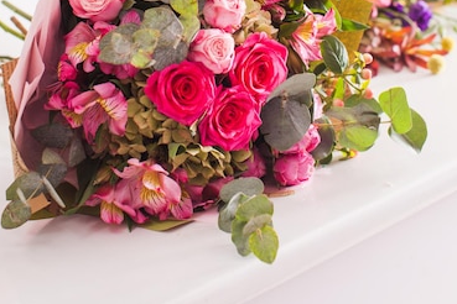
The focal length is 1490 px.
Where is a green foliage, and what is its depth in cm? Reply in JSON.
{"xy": [249, 219], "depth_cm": 127.7}
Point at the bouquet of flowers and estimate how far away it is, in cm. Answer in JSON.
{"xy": [195, 78], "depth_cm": 130.6}
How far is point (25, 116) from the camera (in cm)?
135.1
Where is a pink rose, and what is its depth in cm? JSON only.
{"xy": [259, 66], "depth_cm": 133.8}
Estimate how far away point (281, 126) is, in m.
1.340
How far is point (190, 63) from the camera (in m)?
1.314
